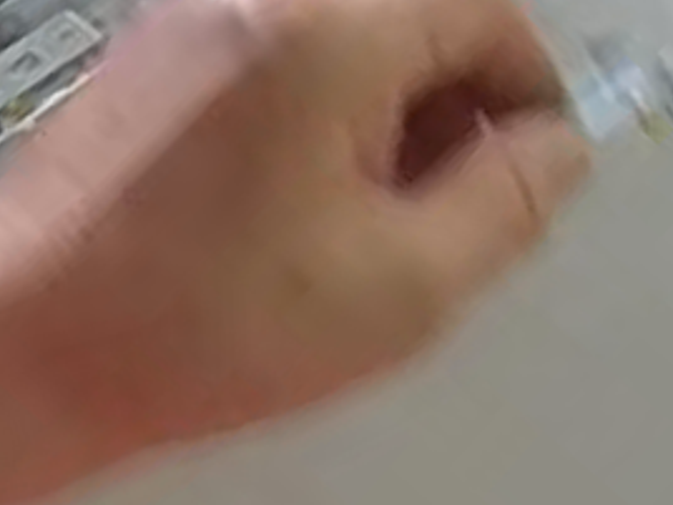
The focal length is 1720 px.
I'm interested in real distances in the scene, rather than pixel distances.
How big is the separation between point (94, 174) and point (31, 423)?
43mm

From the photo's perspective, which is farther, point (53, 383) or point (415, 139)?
point (415, 139)

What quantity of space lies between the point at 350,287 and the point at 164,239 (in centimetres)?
3.2

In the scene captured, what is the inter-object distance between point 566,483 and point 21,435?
0.22 metres

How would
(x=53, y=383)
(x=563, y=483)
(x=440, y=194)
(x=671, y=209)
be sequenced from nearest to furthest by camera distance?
1. (x=53, y=383)
2. (x=440, y=194)
3. (x=563, y=483)
4. (x=671, y=209)

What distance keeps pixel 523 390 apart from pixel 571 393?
0.01 metres

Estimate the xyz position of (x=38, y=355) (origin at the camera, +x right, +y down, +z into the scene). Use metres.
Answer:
(-0.048, 0.017, 0.290)

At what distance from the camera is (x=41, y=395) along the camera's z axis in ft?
0.95

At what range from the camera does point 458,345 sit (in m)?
0.49

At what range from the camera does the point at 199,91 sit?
301 millimetres

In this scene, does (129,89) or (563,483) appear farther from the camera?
(563,483)

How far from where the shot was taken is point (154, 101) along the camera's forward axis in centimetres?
30.4

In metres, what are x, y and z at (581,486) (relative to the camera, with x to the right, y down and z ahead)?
(0.067, 0.064, 0.472)

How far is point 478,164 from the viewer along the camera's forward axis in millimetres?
328

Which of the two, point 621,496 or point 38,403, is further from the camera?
point 621,496

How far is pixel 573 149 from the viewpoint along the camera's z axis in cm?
34.9

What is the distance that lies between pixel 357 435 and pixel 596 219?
0.376 ft

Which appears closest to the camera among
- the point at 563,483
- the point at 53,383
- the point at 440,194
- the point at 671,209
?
the point at 53,383

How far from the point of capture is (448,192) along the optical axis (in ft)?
1.06

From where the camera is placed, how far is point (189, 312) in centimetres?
29.2

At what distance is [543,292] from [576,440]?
5.1 cm

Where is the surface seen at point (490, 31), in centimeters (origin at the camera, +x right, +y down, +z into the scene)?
(3.0, -4.3, 33.3)

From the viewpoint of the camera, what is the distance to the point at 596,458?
479 millimetres
